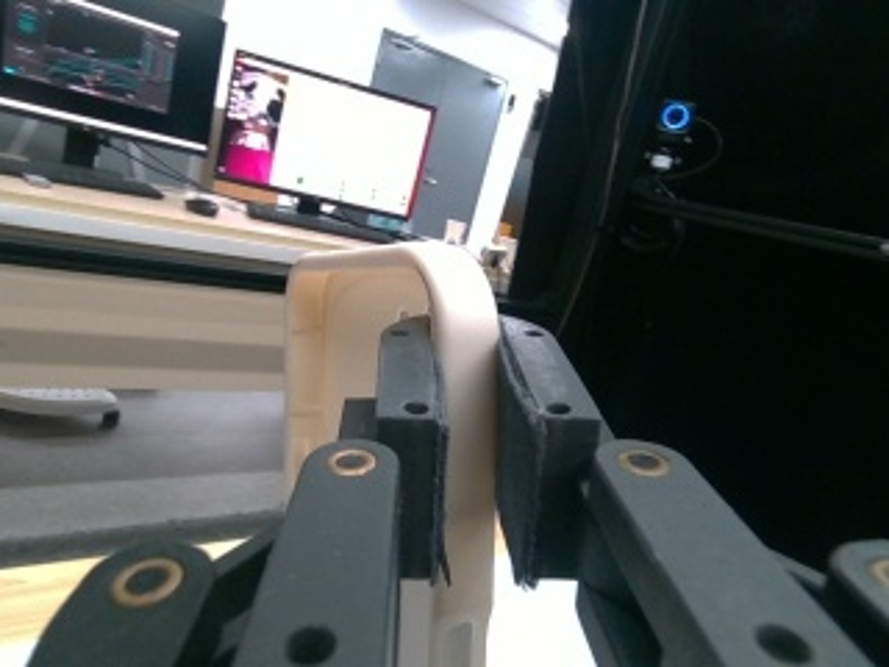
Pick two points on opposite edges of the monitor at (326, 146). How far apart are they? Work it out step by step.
Actual span ≈ 62.0 cm
Opposite edges: (222, 117), (420, 173)
Span in pixels = √((420 - 222)² + (173 - 117)²) = 206 px
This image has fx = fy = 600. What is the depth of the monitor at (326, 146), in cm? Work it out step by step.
Distance from the camera = focal length · actual span / span in pixels = 600 · 62.0 / 206 = 180.6 cm
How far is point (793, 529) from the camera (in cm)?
122.5
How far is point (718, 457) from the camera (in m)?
1.38
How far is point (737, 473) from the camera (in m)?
1.34
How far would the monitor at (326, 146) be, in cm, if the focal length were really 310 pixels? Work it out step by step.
Distance from the camera = focal length · actual span / span in pixels = 310 · 62.0 / 206 = 93.3 cm
